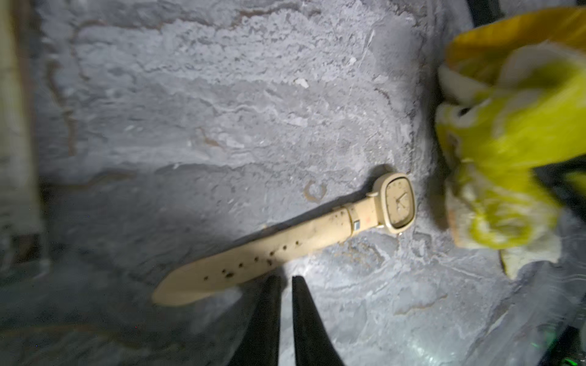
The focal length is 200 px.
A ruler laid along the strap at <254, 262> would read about 11.5cm.
